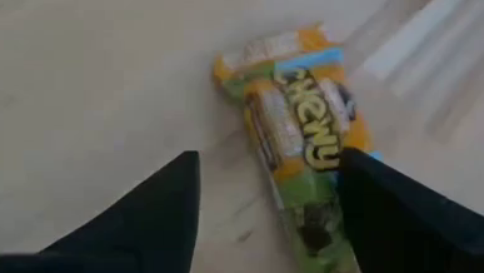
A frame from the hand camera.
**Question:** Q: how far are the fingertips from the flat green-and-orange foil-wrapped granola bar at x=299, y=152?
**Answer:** 9mm

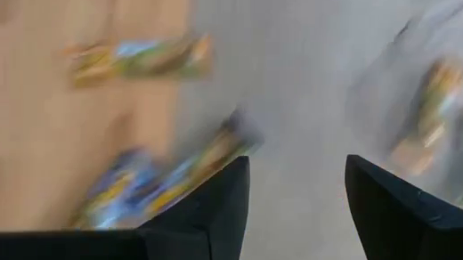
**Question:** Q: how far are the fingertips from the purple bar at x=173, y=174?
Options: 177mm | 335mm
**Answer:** 177mm

